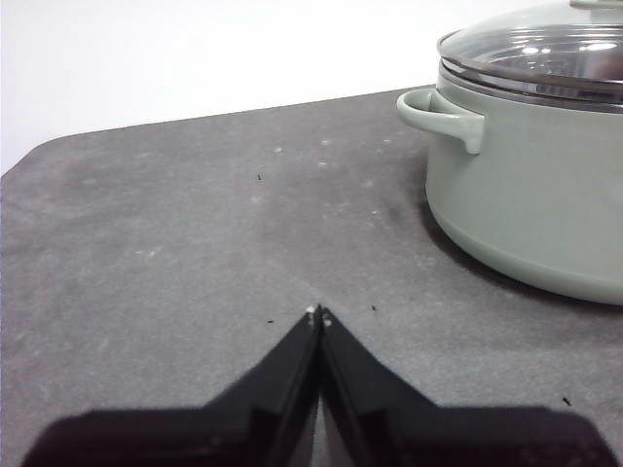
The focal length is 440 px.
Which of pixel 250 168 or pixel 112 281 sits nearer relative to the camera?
pixel 112 281

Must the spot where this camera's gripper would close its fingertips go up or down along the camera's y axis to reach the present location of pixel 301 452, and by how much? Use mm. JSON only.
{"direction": "down", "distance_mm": 21}

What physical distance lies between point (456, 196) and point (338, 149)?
275mm

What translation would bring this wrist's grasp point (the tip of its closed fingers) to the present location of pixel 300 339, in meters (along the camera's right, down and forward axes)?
(-0.004, -0.001, -0.025)

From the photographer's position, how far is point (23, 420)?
25.4cm

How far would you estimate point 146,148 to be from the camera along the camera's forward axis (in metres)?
0.632

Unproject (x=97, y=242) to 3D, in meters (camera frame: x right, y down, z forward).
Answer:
(-0.207, 0.008, 0.416)

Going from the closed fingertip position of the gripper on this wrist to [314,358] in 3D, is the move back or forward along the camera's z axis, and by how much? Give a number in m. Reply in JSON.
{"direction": "back", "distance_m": 0.021}

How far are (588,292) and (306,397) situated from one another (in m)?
0.234

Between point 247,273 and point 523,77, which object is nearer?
point 523,77

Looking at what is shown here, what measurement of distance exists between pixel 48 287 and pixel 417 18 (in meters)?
0.665

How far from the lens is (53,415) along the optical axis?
0.255 metres

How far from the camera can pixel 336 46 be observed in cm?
73.0

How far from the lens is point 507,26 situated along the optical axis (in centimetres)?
37.0

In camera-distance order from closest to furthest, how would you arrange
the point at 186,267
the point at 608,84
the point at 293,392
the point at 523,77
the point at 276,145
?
the point at 293,392
the point at 608,84
the point at 523,77
the point at 186,267
the point at 276,145

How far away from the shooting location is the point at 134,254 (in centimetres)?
39.4

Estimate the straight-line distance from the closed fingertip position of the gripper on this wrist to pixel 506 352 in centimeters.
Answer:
17.8

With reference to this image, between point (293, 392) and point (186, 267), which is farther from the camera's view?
point (186, 267)

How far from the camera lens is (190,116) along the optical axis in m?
0.745

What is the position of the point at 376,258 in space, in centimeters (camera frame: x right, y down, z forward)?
(4.7, 2.0, 35.7)

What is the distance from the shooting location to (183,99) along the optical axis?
72.9 cm

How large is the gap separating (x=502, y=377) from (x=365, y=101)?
563 mm

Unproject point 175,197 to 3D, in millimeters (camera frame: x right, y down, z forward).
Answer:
(-156, -39, 483)

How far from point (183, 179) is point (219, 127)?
0.603 feet

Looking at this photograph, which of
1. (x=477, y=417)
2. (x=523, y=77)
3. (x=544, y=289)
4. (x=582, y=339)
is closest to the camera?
(x=477, y=417)

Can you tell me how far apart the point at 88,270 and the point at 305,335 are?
0.329 meters

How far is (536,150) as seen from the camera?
0.807 feet
